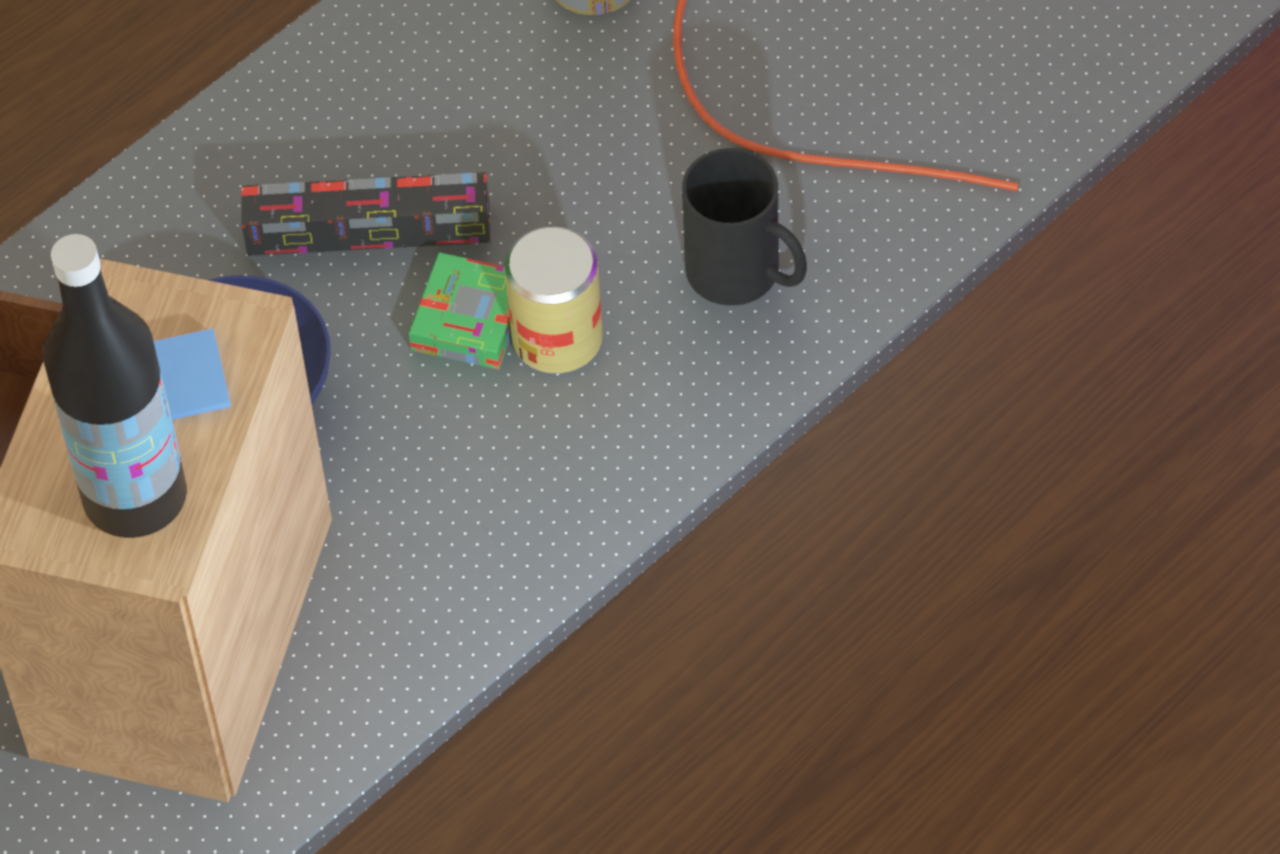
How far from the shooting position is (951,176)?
139.26 inches

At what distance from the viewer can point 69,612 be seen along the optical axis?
304.9 centimetres

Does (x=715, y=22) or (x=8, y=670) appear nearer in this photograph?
(x=8, y=670)

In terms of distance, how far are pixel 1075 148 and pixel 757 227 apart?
322mm

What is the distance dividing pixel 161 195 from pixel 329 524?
1.185 ft

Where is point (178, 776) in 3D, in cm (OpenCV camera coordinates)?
(-35.2, 26.6, 323.3)

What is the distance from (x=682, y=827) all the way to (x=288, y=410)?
3.982 ft

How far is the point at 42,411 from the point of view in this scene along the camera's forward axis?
308.3 cm

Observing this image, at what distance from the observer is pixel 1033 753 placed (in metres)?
4.305

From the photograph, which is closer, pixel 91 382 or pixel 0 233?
pixel 91 382

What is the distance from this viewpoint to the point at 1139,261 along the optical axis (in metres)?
4.625

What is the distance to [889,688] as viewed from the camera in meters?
4.350

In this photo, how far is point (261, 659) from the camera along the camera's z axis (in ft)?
10.653

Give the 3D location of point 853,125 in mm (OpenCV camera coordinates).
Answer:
(180, -254, 3575)

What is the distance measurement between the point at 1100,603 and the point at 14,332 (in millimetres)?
1535

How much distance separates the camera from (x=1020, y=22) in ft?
11.904

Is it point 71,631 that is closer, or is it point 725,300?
point 71,631
